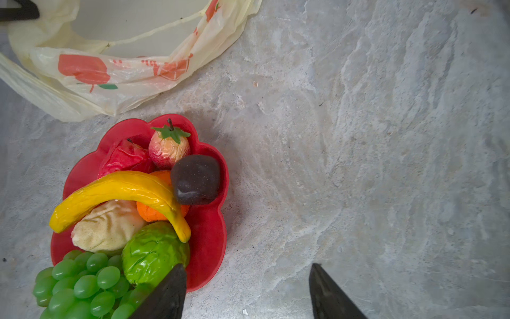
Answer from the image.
Is the fingertip distance to the red flower-shaped plastic dish seen at 204,217 shorter than 20 cm?
(a) Yes
(b) No
=> a
Please estimate how far the orange seen at 149,214 lies ahead of the gripper tips along its pointing axis.
(a) 11.4 cm
(b) 6.2 cm
=> a
Where does the orange seen at 149,214 sit, left or right, with respect to the gripper?
(a) right
(b) left
=> b
